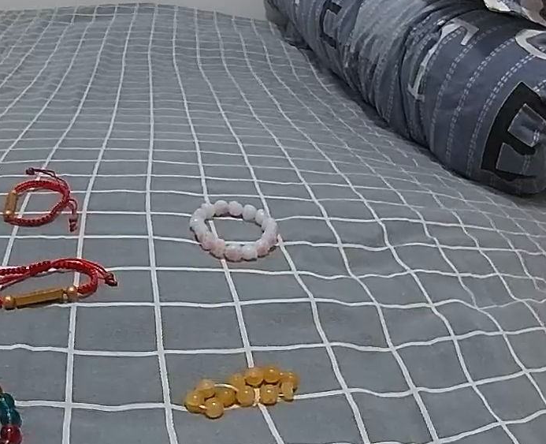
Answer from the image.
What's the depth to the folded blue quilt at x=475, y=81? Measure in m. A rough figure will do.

Estimated at 0.57 meters.

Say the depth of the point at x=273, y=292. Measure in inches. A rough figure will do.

Estimated at 12 inches.

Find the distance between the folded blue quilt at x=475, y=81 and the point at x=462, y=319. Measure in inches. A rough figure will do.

I get 15 inches.

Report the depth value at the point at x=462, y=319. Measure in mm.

Close to 331 millimeters.

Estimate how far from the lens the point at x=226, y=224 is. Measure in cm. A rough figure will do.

The camera is 38 centimeters from the point at x=226, y=224.

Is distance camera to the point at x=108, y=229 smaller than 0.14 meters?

No.

